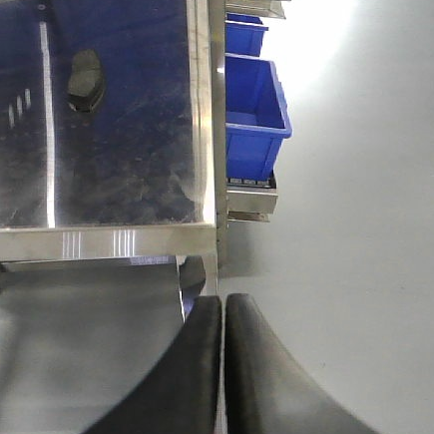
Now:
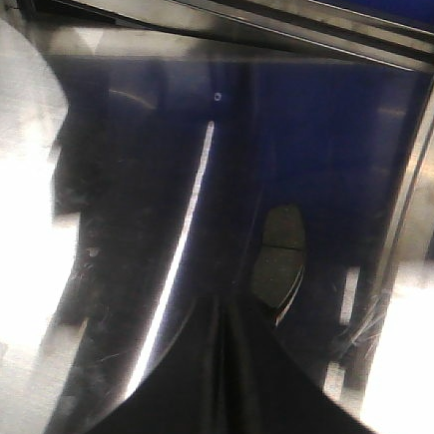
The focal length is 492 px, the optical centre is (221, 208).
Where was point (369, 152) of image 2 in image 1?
[141, 20]
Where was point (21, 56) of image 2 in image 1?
out of view
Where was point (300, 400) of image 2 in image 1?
on the gripper
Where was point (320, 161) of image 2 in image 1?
[108, 29]
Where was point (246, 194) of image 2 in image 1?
[58, 53]
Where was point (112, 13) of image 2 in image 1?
out of view
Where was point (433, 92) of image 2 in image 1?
out of view
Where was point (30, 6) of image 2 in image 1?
out of view
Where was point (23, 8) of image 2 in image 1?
out of view
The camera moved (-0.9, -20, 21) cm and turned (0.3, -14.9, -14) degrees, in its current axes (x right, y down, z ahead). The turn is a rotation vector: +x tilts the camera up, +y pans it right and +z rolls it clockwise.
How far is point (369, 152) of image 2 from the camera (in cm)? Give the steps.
Match in image 1: (141, 20)
Lens distortion: small
Corrected for the turn = (141, 20) rotated by (-0.3, 14.9, 14) degrees = (316, 24)
Parallax in y = 24 - 152 = -128 px
Pixels from centre = 24 - 208 = -184 px
Depth = (focal length * move down - pixels from centre * move ahead) / parallax = (492 * (-20) - (-184) * 21) / (-128) = (-9840 - (-3864)) / (-128) = -5976 / (-128) = 46.7 cm
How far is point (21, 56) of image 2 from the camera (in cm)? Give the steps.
Match in image 1: out of view, so can't triangulate
Estimated depth: about 59.6 cm
